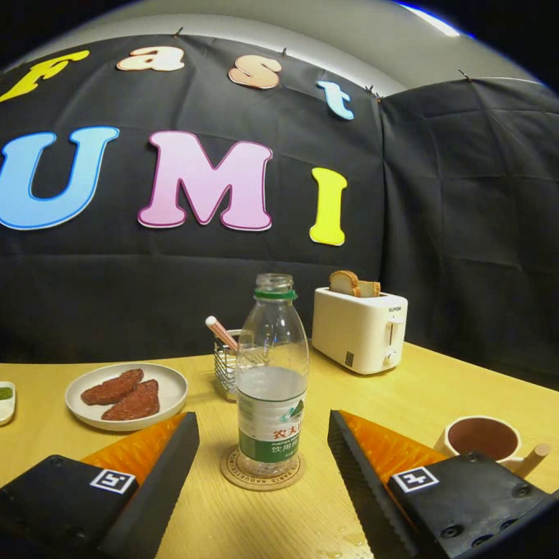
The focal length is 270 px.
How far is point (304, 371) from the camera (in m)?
0.205
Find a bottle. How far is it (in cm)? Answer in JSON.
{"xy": [274, 348], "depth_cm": 19.2}
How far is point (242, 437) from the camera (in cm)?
22.2
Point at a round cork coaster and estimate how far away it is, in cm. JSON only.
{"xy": [256, 483], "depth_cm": 20.9}
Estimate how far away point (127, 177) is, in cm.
47.3
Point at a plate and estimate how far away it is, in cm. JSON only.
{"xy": [173, 383], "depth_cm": 42.5}
